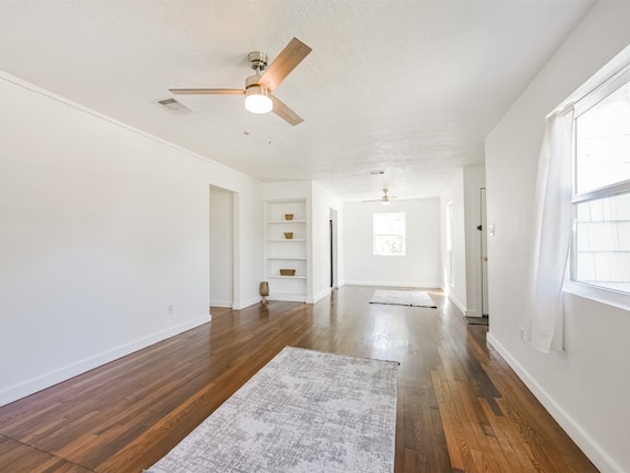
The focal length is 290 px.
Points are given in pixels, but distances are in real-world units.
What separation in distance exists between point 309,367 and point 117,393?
1633 millimetres

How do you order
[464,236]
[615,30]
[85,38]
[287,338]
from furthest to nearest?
[464,236] → [287,338] → [85,38] → [615,30]

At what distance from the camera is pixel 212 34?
1.74 meters

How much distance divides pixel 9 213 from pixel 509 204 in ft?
14.3

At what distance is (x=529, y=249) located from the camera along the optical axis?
227 centimetres

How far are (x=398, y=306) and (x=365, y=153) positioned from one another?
119 inches

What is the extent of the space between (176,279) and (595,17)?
4.47m

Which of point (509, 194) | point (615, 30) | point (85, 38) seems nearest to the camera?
point (615, 30)

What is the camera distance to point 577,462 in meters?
1.61

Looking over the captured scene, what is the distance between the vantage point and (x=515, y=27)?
5.67 ft

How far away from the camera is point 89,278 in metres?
2.75

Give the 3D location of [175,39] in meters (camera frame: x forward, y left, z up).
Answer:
(1.78, 0.88, 1.24)

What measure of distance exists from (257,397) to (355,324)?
236 cm

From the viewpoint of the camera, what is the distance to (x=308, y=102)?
2584 mm

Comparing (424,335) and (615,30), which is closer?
(615,30)

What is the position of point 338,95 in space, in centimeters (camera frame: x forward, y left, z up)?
(248, -20, 122)

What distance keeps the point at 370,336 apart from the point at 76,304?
324cm

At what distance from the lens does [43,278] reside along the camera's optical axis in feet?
7.90

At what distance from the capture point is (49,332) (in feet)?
7.97

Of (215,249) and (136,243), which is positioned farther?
(215,249)

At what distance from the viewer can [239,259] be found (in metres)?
5.33

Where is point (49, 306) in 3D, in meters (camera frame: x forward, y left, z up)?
(2.44, 2.31, -0.61)
